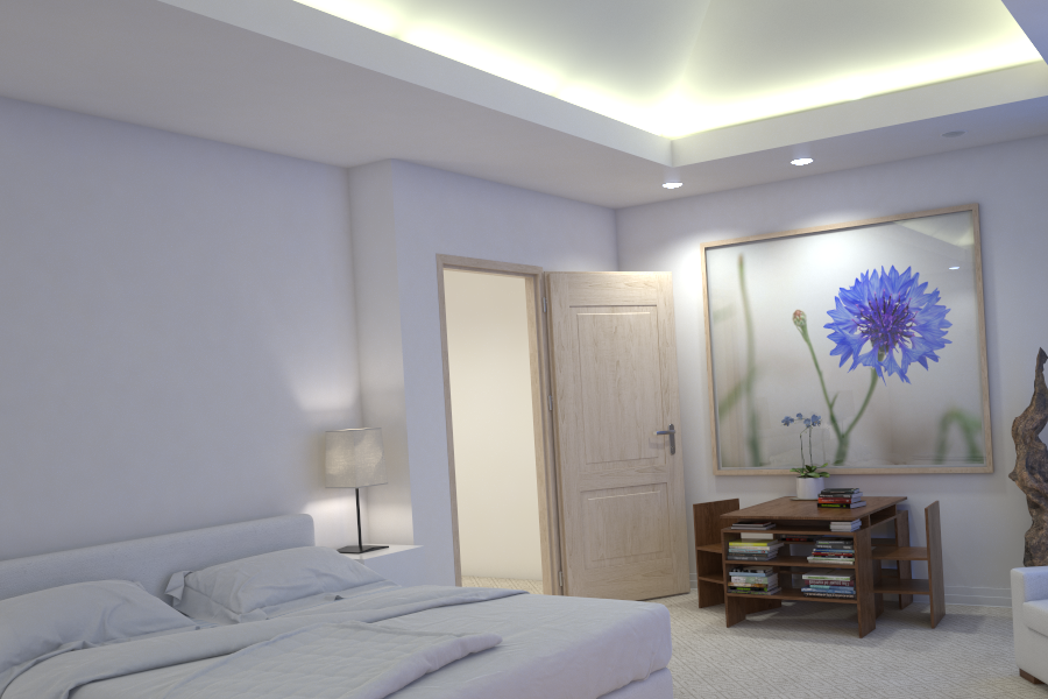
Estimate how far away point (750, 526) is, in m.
5.489
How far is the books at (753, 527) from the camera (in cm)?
549.6
